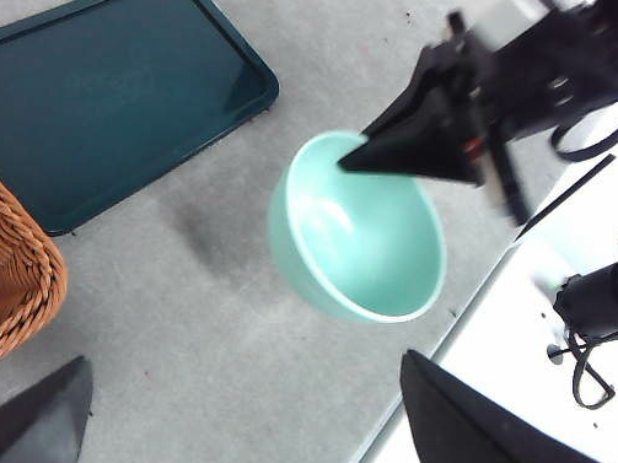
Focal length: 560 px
Tool tip moves 0.7 metres along its heading. Still short of the dark tray near 85,98 afterwards?
[a] No
[b] Yes
[a] No

To point the jaws dead-on at the dark tray near 85,98, how much should they move horizontally and vertically in the gripper's frame?
[a] right by 0.130 metres / up by 0.018 metres
[b] left by 0.130 metres / up by 0.018 metres
[b] left by 0.130 metres / up by 0.018 metres

does the tool need to go right to center on the pale green bowl near 355,237
[a] Yes
[b] No
[a] Yes

